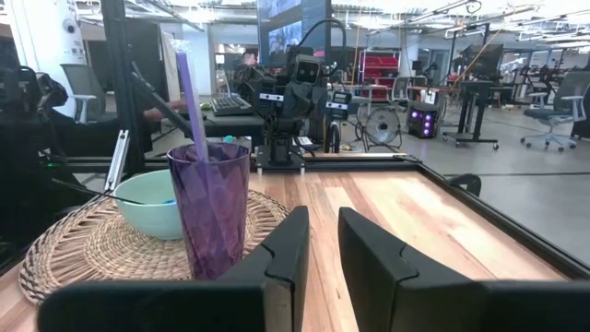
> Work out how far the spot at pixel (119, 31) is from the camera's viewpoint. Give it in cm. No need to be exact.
64 centimetres
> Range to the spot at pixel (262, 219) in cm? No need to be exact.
52 centimetres
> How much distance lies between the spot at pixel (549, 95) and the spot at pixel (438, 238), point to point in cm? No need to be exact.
638 centimetres
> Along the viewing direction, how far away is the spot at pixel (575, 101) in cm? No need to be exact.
460 centimetres
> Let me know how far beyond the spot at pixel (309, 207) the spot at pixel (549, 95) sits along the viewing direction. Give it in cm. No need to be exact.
453 centimetres
